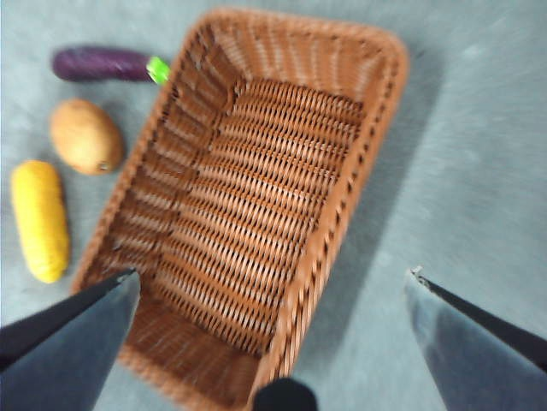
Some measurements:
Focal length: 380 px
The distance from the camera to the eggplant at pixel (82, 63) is 41.4 cm.
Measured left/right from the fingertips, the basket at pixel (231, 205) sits 4.3 cm left.
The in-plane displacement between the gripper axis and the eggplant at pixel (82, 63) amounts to 21.1 cm left and 6.3 cm up.
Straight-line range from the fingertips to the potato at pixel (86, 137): 31.0 cm.
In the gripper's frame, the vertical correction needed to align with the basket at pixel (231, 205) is 5.2 cm down.
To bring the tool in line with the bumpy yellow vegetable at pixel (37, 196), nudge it left.
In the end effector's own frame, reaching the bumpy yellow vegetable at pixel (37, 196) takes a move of 24.5 cm left, 6.2 cm down and 25.3 cm forward.
